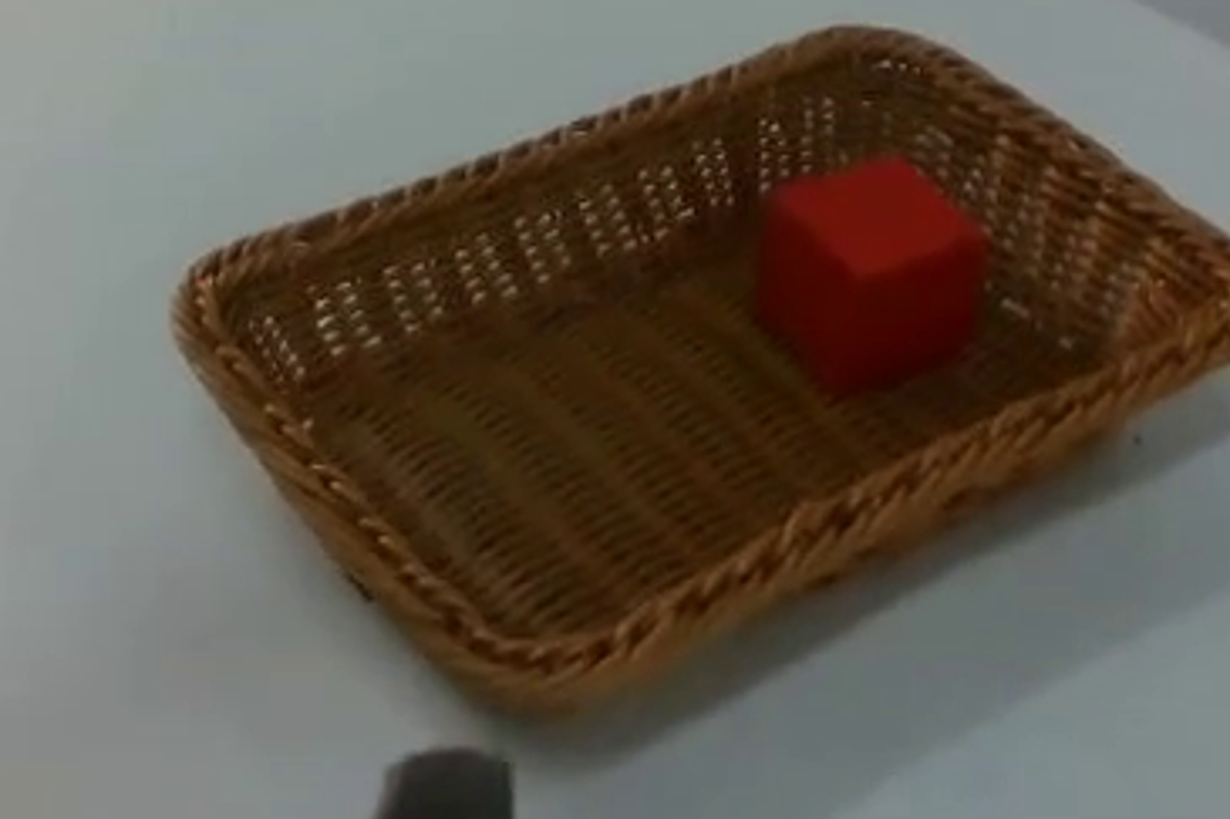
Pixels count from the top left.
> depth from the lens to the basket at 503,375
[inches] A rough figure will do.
26
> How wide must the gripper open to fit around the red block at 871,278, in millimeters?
74
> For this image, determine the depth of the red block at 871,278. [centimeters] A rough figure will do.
61
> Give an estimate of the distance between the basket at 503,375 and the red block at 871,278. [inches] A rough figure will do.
5
